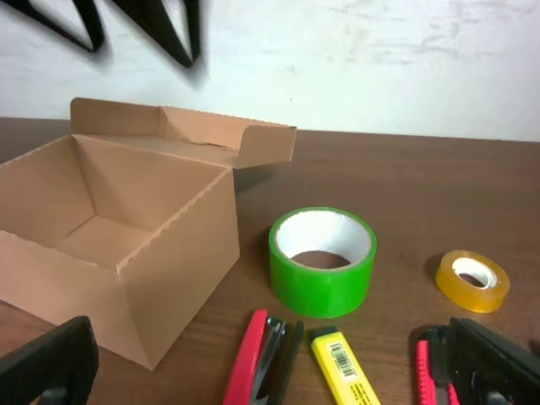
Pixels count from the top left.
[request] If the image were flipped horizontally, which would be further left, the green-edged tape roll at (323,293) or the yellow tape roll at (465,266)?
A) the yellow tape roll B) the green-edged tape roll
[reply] A) the yellow tape roll
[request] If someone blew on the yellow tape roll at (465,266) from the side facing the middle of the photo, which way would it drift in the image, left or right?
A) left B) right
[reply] B) right
